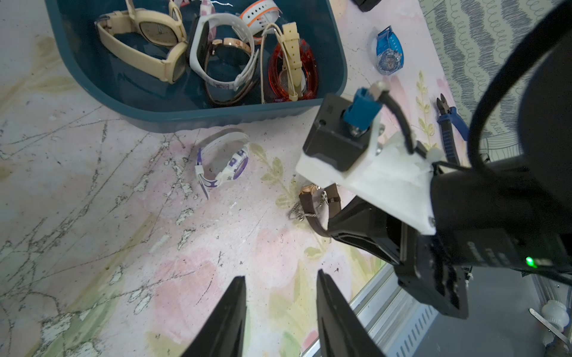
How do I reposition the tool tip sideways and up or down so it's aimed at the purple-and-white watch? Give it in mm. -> 44 to the left, 7 up
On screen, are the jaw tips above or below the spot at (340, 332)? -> above
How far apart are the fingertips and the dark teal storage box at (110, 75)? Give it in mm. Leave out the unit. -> 217
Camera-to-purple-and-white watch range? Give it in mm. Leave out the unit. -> 192
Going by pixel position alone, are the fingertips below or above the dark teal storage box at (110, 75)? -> below
